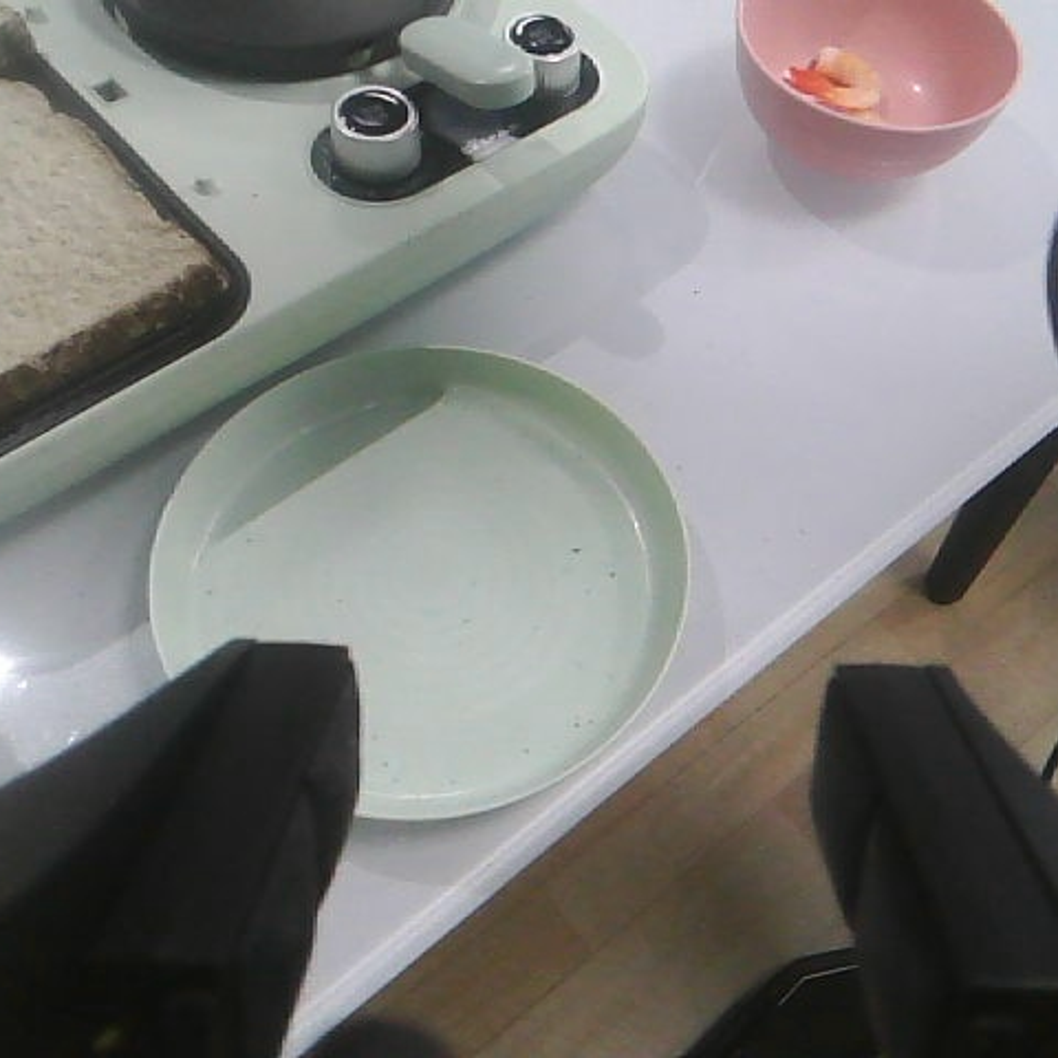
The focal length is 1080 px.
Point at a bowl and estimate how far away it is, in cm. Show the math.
Pixel: (944, 56)
Edge pixels: (743, 90), (1012, 90)
Size in the image = 1012 - 743 = 269 px
Real size ≈ 12.2 cm
Depth = focal length × real size / size in the image = 1080 × 12.2 / 269 = 49.0 cm
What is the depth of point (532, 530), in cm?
40.5
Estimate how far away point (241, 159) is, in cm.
41.7
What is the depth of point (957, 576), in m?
1.289
